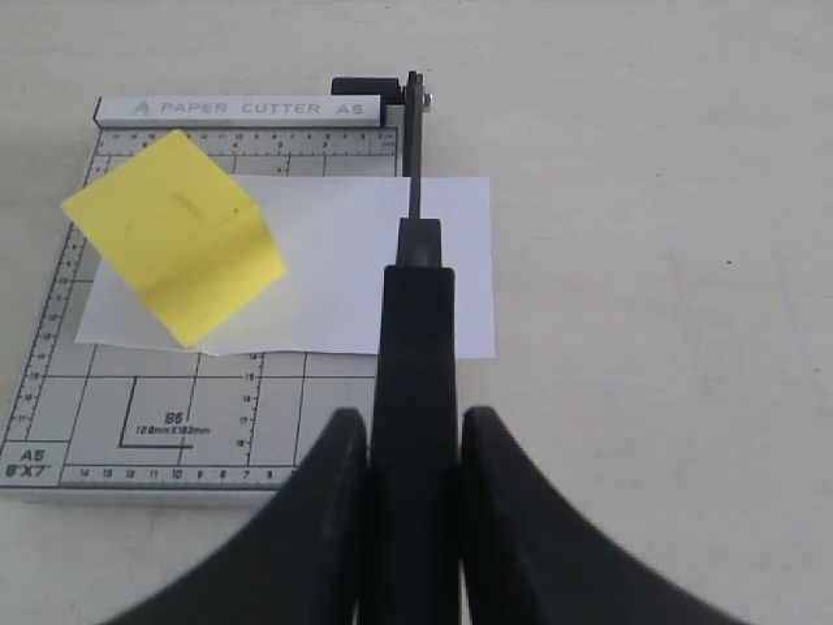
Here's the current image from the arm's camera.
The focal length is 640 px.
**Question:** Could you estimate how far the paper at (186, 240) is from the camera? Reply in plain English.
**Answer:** The paper at (186, 240) appears at a camera distance of 26.2 centimetres.

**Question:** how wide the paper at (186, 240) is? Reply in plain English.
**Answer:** Side to side, the width of the paper at (186, 240) is about 6.0 centimetres.

